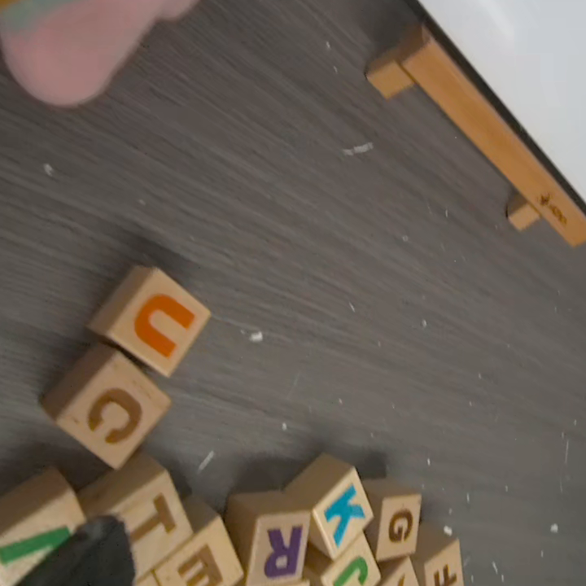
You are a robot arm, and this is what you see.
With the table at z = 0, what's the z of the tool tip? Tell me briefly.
To bring its tips level with the table, the hand must descend 0.173 m.
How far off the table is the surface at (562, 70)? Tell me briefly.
Measured up from the table, the surface at (562, 70) is at 0.089 m.
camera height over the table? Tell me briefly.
The lens's height over the table is 0.246 m.
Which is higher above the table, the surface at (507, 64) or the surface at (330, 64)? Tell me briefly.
The one that's higher is the surface at (507, 64).
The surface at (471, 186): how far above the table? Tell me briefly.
The surface at (471, 186) is 0.000 m above the table.
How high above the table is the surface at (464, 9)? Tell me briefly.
Measured up from the table, the surface at (464, 9) is at 0.069 m.
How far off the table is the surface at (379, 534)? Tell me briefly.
Measured up from the table, the surface at (379, 534) is at 0.030 m.
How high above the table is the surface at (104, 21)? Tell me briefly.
Relative to the table, the height of the surface at (104, 21) is 0.061 m.
